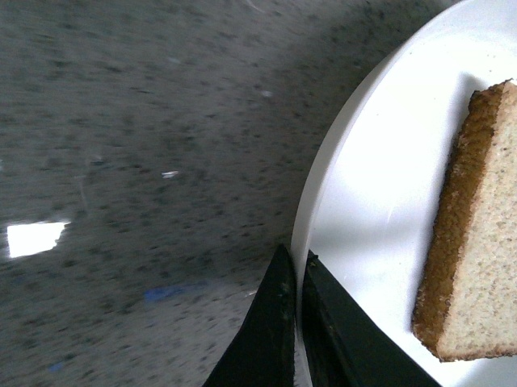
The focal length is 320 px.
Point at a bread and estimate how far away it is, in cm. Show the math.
Pixel: (465, 308)
Opposite edges: (464, 122), (464, 359)
Span in the image = 359 - 122 = 237 px
Real span ≈ 9.1 cm
Distance = focal length · real span / span in the image = 320 · 9.1 / 237 = 12.3 cm
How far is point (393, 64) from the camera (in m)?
0.086
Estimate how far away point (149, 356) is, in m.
0.101
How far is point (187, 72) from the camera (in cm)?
9.2
